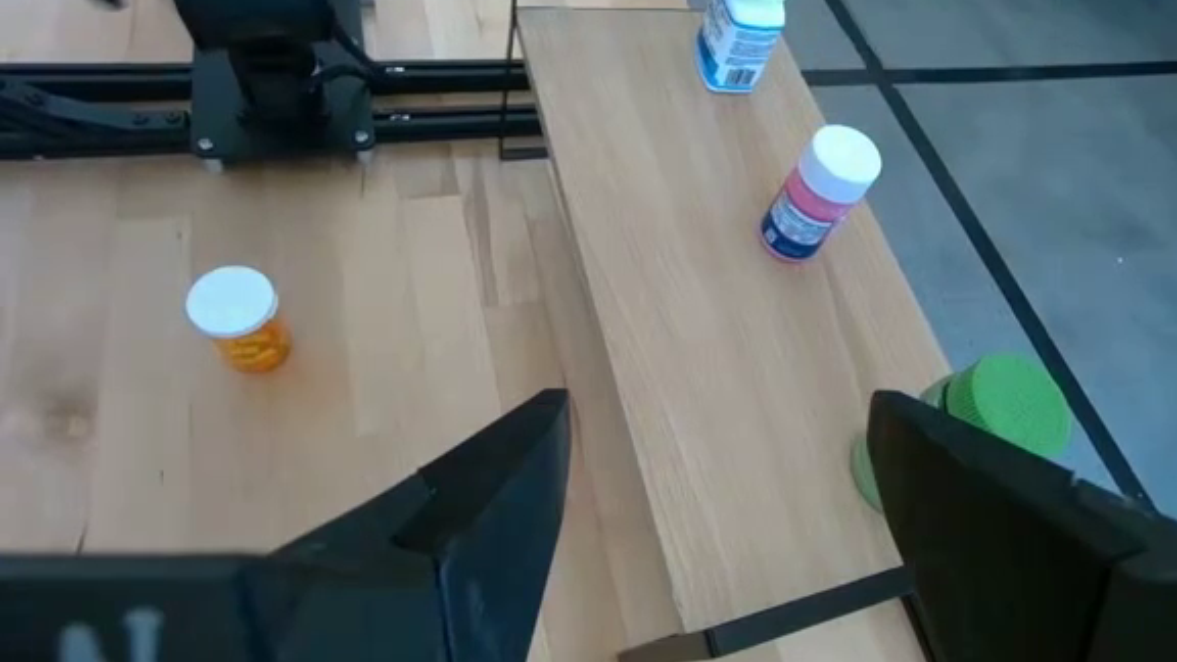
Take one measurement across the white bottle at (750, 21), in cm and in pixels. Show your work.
Actual size ≈ 5.1 cm
Opposite edges: (707, 4), (779, 33)
Size in pixels = √((779 − 707)² + (33 − 4)²) = 78 px
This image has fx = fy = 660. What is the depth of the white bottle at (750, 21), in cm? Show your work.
Depth = focal length × actual size ÷ size in pixels = 660 × 5.1 ÷ 78 = 43.2 cm
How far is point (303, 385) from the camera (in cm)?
43.2
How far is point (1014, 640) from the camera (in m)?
0.069
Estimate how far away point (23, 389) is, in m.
0.392
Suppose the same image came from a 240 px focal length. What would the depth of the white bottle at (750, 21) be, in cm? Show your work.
Depth = focal length × actual size ÷ size in pixels = 240 × 5.1 ÷ 78 = 15.7 cm
